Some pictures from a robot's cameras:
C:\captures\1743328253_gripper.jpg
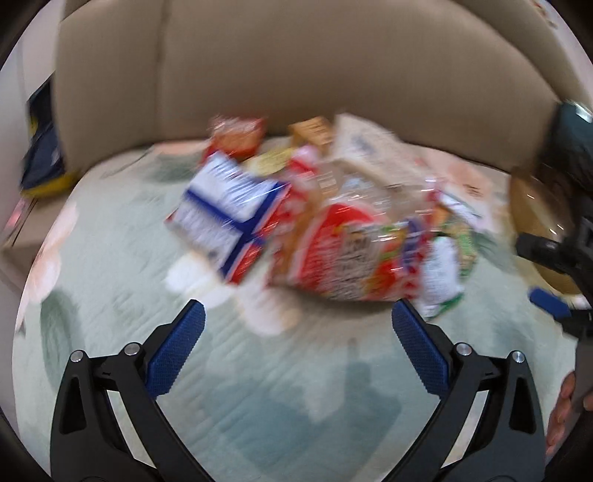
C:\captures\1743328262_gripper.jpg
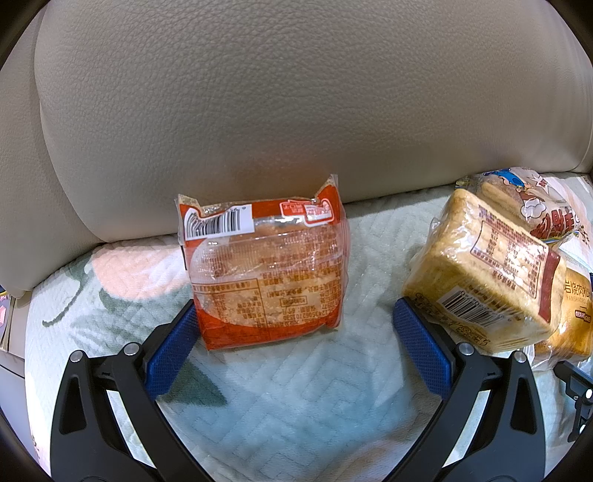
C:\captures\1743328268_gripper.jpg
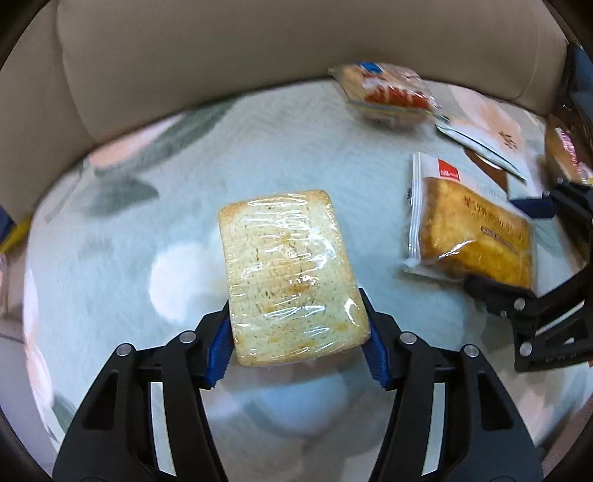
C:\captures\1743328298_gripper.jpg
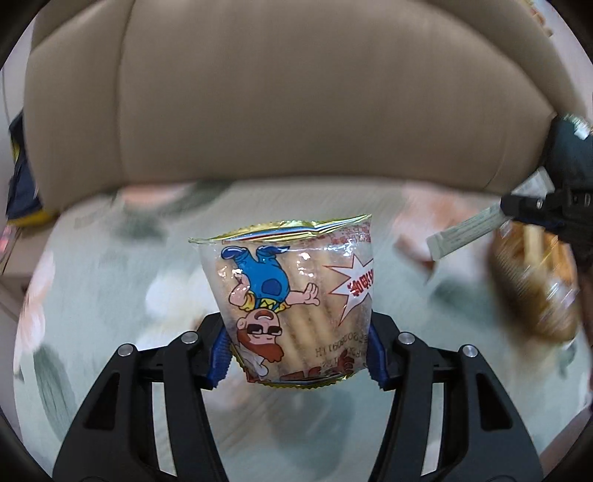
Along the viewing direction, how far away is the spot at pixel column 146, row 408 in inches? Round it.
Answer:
2in.
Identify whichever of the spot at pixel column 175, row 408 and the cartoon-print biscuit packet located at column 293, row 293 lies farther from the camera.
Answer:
The cartoon-print biscuit packet located at column 293, row 293.
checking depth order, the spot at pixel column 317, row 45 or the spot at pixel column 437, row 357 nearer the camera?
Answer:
The spot at pixel column 437, row 357.
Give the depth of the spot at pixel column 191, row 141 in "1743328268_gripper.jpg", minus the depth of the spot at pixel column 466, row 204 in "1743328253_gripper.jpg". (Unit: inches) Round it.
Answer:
-3in.
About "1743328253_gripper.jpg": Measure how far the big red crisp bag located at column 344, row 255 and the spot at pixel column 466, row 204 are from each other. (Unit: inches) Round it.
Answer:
10in.
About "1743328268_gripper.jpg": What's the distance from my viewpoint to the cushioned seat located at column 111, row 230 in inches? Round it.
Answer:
6in.
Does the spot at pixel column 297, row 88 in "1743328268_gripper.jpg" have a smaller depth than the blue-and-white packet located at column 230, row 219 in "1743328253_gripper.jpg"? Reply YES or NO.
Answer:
NO.
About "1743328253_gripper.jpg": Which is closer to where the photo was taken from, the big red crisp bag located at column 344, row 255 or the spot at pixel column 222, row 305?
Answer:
The big red crisp bag located at column 344, row 255.
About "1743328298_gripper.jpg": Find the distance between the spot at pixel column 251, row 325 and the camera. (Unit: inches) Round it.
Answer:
3in.
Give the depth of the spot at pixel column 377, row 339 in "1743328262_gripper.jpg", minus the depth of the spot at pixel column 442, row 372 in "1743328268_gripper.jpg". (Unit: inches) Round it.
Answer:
1in.
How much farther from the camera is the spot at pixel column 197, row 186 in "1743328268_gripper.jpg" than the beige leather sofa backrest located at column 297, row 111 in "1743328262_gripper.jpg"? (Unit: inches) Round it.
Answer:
4in.
